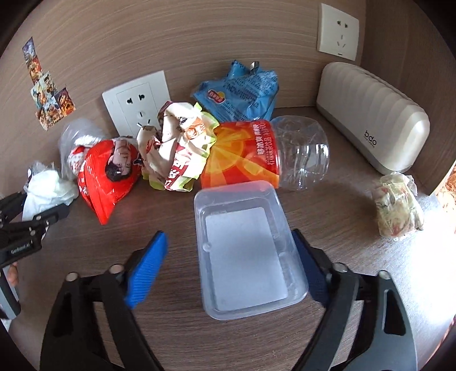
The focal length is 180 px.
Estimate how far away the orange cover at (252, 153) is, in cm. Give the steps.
Physical size ≈ 4.9 cm
Edge pixels: (210, 153), (278, 153)
Size in the image = 278 - 210 = 68 px
Depth = focal length · physical size / size in the image = 180 · 4.9 / 68 = 13.0 cm
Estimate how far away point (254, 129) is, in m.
0.131
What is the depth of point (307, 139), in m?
0.122
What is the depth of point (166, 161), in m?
0.108
